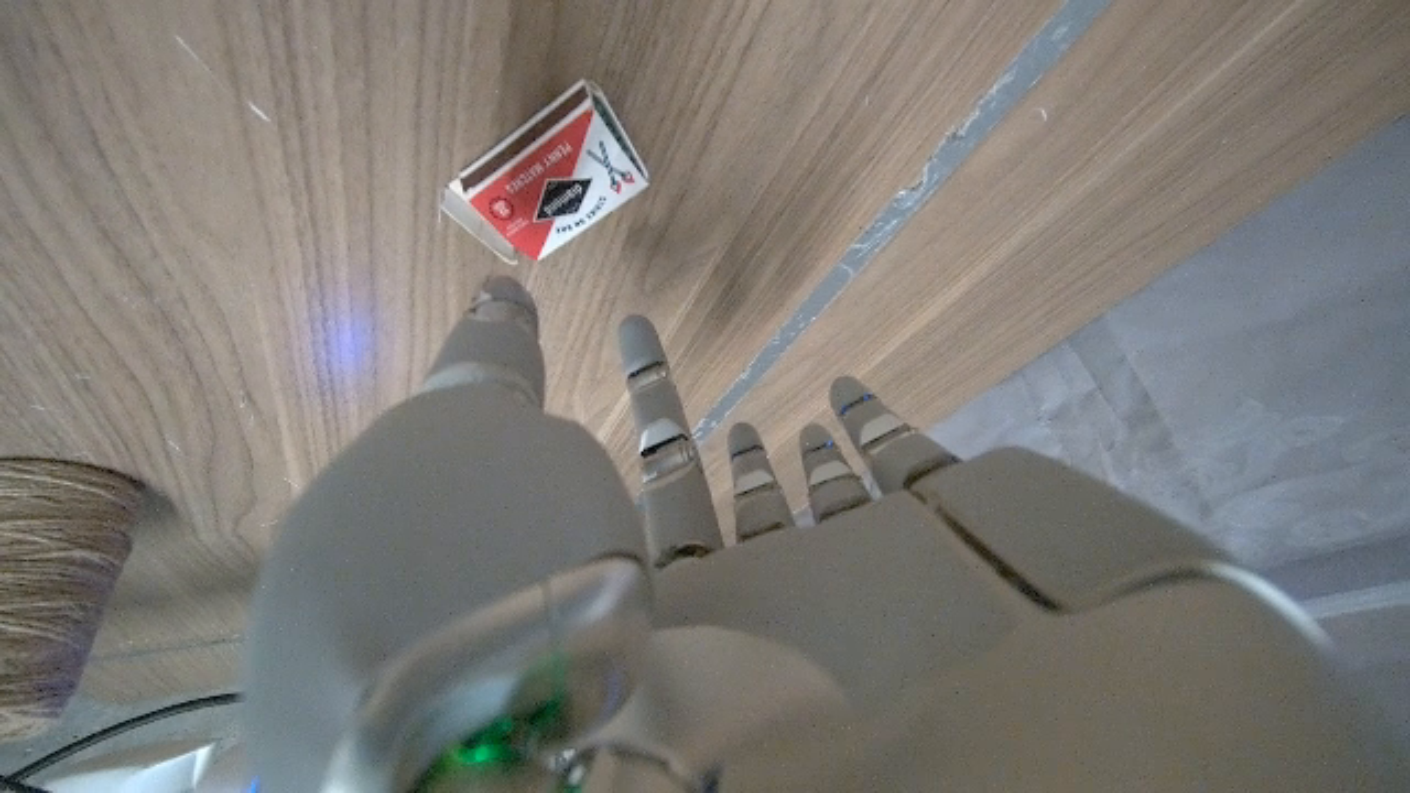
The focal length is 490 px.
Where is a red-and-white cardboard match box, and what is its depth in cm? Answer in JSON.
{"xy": [560, 175], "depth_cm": 16.9}
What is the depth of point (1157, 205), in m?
0.287
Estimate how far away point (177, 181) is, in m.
0.150
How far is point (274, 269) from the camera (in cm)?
18.2
